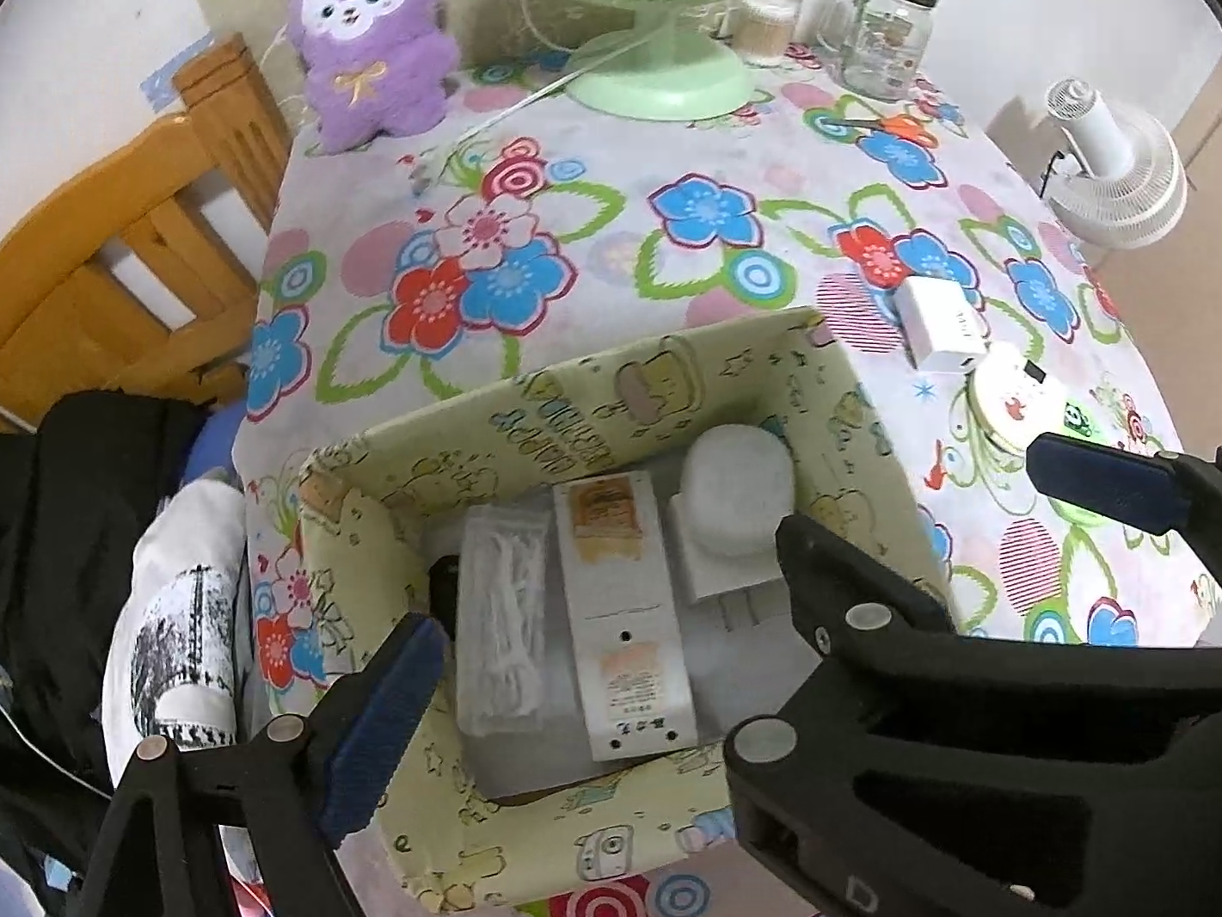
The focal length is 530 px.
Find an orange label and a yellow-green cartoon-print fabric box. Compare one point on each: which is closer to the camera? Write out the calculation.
Orange label: pixel (607, 514), depth ≈ 22.3 cm
Yellow-green cartoon-print fabric box: pixel (629, 391), depth ≈ 18.5 cm
Compare the depths: 18.5 < 22.3
Closer: yellow-green cartoon-print fabric box
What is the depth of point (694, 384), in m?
0.194
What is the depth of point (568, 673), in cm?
22.1
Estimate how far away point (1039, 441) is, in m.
0.123
